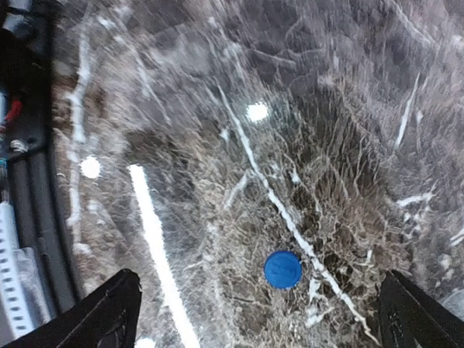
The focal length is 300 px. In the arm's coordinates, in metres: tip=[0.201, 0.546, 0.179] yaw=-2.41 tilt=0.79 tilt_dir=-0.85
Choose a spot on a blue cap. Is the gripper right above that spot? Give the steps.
Blue cap: at (282, 266)
Going straight down, the gripper lands at: (258, 263)
Gap right in the image ≈ 0.020 m
Gap up in the image ≈ -0.002 m
Image right, in the arm's axes = (cos(yaw), sin(yaw)) = (cos(-2.41), sin(-2.41)) = (-0.744, -0.668)
Image up, in the arm's axes = (-sin(yaw), cos(yaw)) = (0.668, -0.744)
Move = gap right × image right + gap up × image up = 0.020 × (-0.744, -0.668) + (-0.002) × (0.668, -0.744) = (-0.016, -0.012) m
Goal = tip + move = (0.201, 0.546) + (-0.016, -0.012) = (0.185, 0.534) m
Distance to move = √((-0.016)² + (-0.012)²) = 0.02000 m
Lined up (within 0.02 m)? 0.02000 ≥ 0.02, so no
